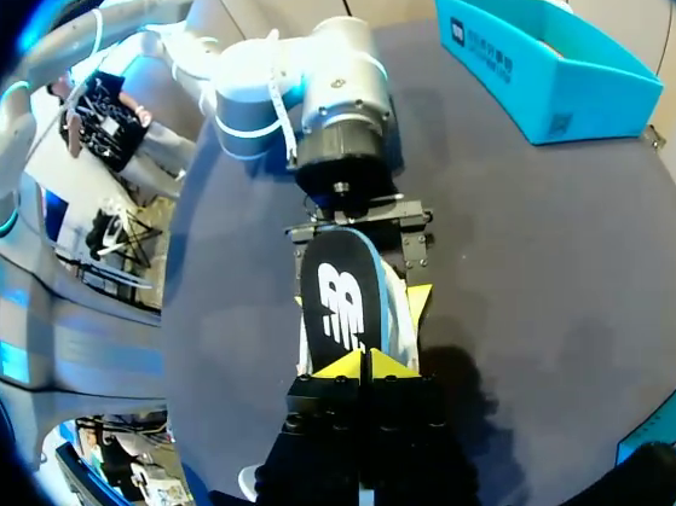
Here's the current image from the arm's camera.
Give me the depth of the point at (565, 286). Measure in cm. Estimated at 18.2 cm.
Which of the two, the point at (350, 52) or the point at (365, 274), is further from the camera? The farther one is the point at (350, 52).
Would you say the point at (479, 388) sits under 29 cm away from the camera? Reply YES or NO. YES
depth from camera for the point at (509, 302)
Measure in cm. About 20.3 cm from the camera.
For this image, determine the depth of the point at (423, 137). Measure in cm. It's roughly 30.6 cm from the lens.
I want to know how far the point at (564, 129) is from the camera. Measure in cm. I'd say 20.5 cm.
How far apart are the point at (565, 286) and the point at (479, 388) in real space, point to point? Measure in cm. Somewhere around 13.9 cm.
Distance of the point at (509, 302) relative to the point at (564, 129)? Measure in cm. Estimated: 25.1 cm.
